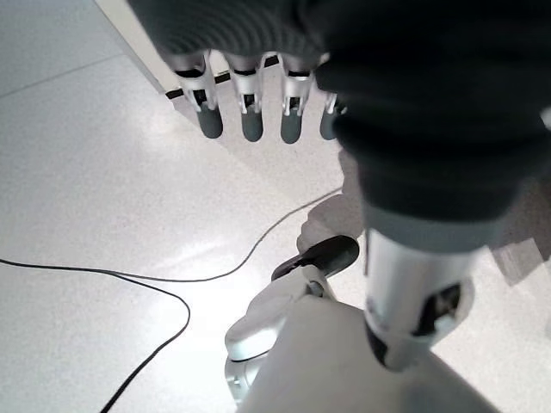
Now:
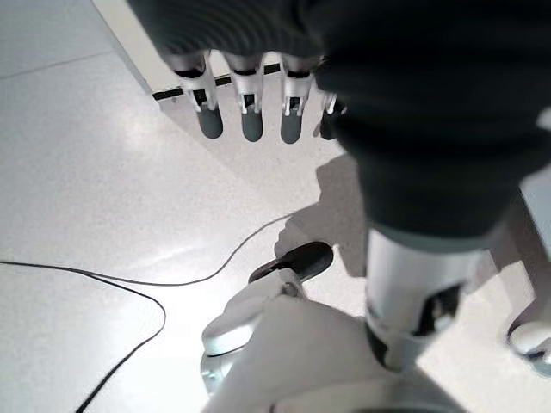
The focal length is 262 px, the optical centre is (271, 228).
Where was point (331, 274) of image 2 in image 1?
[357, 268]
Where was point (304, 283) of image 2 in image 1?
[329, 279]
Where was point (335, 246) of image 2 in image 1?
[360, 239]
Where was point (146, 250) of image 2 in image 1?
[170, 250]
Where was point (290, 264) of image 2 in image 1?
[313, 260]
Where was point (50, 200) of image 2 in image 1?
[77, 204]
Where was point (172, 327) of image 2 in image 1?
[197, 322]
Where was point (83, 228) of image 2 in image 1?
[110, 230]
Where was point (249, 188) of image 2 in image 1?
[267, 183]
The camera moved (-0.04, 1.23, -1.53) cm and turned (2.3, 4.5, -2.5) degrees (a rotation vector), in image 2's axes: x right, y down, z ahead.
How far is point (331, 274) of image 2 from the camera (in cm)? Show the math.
Match in image 1: (357, 268)
Lens distortion: small
Corrected for the turn = (357, 268) rotated by (-2.3, -4.5, 2.5) degrees = (333, 281)
Shift in y = 281 - 274 = 7 px, too small to triangulate
Depth: about 57.1 cm
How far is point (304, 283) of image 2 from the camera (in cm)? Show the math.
Match in image 1: (329, 279)
Lens distortion: small
Corrected for the turn = (329, 279) rotated by (-2.3, -4.5, 2.5) degrees = (306, 291)
Shift in y = 291 - 283 = 8 px, too small to triangulate
Depth: about 57.4 cm
